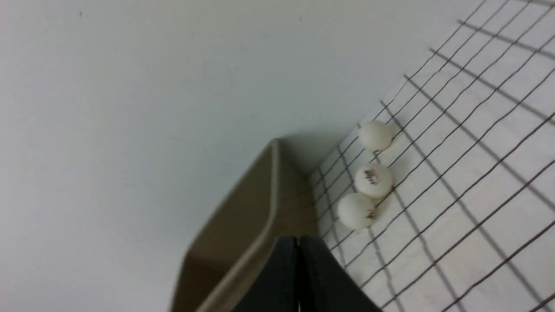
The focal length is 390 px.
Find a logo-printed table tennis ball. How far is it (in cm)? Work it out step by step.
Position in the image: (355, 206)
Opposite edges: (337, 213), (374, 208)
Size in the image = √((374 − 337)² + (213 − 208)²) = 37 px
Actual size ≈ 4.1 cm
Distance from the camera = focal length × actual size / size in the image = 390 × 4.1 / 37 = 43.2 cm
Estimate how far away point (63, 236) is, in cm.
70.9
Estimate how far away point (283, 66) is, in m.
0.552
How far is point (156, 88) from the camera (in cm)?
56.8
